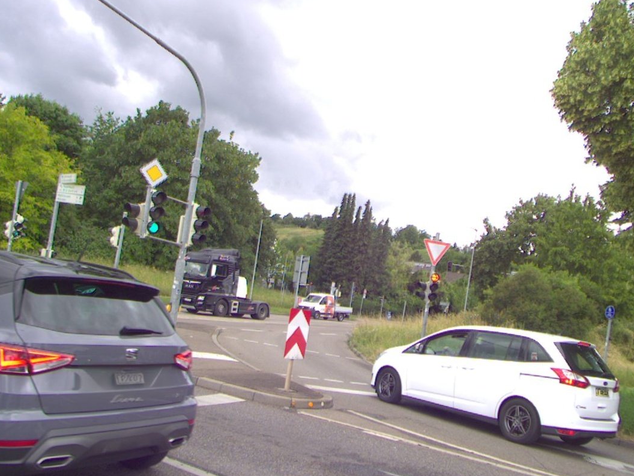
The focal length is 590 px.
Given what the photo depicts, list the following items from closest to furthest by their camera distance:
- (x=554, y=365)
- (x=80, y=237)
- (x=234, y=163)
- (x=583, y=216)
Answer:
(x=554, y=365) → (x=583, y=216) → (x=80, y=237) → (x=234, y=163)

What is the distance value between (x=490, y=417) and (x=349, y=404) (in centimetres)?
222

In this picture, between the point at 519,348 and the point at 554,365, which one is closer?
the point at 554,365

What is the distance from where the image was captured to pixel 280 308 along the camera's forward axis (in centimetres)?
5738

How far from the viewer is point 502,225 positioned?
44.9 m

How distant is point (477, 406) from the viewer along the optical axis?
901cm

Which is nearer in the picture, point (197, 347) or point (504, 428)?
point (197, 347)

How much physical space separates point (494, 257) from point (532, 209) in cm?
451

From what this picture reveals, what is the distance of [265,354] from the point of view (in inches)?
632

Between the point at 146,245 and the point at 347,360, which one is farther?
the point at 146,245

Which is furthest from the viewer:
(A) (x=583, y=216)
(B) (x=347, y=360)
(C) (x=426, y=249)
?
(A) (x=583, y=216)

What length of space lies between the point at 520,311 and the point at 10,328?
81.4 ft

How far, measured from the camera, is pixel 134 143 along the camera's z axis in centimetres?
5776

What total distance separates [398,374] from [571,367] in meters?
3.16

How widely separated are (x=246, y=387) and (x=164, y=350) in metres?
5.26

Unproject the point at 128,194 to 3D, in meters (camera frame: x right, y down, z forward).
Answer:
(-17.65, -3.80, 56.67)

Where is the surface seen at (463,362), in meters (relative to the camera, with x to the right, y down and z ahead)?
(2.39, 1.93, 9.41)

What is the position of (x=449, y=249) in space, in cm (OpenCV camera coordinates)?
(402, 33, 1789)

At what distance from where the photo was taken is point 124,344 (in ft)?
11.5

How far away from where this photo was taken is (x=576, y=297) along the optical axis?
25.9 m

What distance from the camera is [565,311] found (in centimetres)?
2552

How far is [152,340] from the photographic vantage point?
370 centimetres

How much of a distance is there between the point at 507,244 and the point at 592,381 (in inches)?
1469
